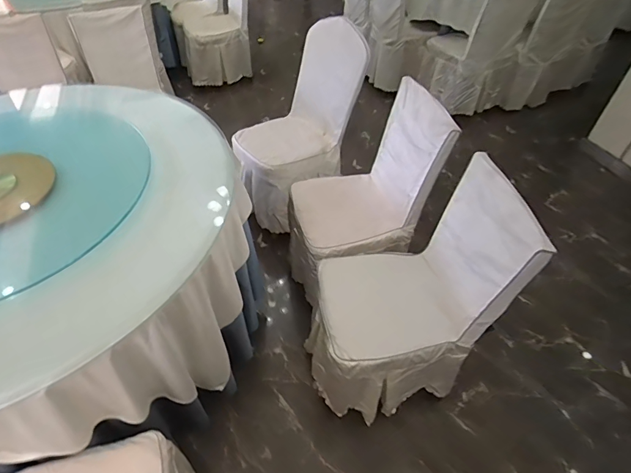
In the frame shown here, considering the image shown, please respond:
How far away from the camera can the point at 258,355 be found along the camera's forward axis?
1653 millimetres

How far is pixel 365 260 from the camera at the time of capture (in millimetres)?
1490

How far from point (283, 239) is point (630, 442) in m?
1.511

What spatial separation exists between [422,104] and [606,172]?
1276mm

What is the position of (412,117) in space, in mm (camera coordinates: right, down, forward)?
(340, -423, 1461)

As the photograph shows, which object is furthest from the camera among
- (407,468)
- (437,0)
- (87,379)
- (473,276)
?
(437,0)

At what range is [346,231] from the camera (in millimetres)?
1722

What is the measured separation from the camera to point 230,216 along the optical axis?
3.989ft

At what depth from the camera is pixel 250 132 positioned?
2.041 meters

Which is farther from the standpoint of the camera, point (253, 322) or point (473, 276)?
point (253, 322)

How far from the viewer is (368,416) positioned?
4.707 ft

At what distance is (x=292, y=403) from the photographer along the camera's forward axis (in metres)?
1.537

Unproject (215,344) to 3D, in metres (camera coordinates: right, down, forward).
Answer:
(-0.320, 0.345, 1.243)

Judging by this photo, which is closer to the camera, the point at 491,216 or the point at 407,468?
the point at 491,216

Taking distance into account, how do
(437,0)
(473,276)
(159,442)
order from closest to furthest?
(159,442) < (473,276) < (437,0)

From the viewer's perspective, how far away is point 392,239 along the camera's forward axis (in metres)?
1.569

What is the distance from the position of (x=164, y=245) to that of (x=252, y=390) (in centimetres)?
69.6

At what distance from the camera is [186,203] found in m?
1.255

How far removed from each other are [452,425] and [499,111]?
187.7cm

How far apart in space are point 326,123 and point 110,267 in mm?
1226

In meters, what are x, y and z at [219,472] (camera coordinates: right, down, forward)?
(-0.335, 0.823, 1.363)

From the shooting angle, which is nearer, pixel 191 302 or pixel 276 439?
pixel 191 302

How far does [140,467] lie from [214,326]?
1.334 ft
